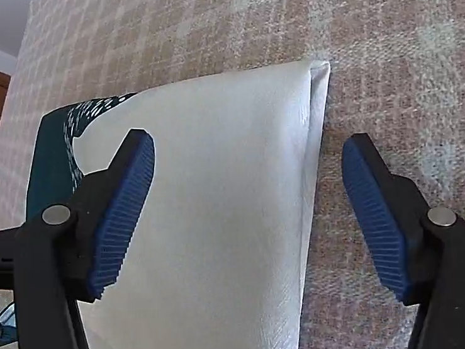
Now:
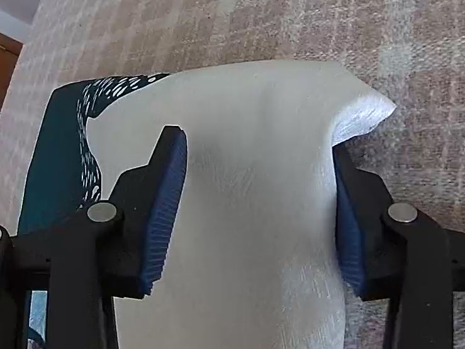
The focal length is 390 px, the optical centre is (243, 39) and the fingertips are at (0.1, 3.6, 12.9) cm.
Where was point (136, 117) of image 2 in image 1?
[110, 132]
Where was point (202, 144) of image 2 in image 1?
[169, 151]
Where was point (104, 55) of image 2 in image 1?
[85, 81]
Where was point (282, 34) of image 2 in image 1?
[228, 50]
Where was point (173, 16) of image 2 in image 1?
[141, 41]
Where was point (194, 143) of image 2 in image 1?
[160, 150]
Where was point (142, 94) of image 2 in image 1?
[115, 112]
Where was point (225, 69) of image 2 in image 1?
[185, 84]
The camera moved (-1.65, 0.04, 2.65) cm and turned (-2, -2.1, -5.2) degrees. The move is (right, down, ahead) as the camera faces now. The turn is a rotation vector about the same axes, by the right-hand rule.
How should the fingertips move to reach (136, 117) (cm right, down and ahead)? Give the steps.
Match in image 1: (110, 132)
Lens distortion: too large to triangulate
Depth by eye ≈ 15.9 cm
Right of the camera ≈ -4.6 cm
Down from the camera ≈ 3.3 cm
Offset = (right, down, depth) - fingertips = (-4.6, 3.3, 15.9) - (0.1, 3.6, 12.9) = (-4.7, -0.3, 3.0) cm
Between the fingers? no
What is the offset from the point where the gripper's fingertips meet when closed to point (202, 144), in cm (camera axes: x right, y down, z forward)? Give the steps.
Match in image 1: (169, 151)
Lens distortion: too large to triangulate
Depth by eye ≈ 12.4 cm
Right of the camera = (x - centre x) · depth / focal length = (202 - 243) · 12.4 / 390 = -1.3 cm
Down from the camera = (y - centre y) · depth / focal length = (144 - 39) · 12.4 / 390 = 3.3 cm
Offset = (right, down, depth) - fingertips = (-1.3, 3.3, 12.4) - (0.1, 3.6, 12.9) = (-1.4, -0.3, -0.5) cm
Between the fingers? yes
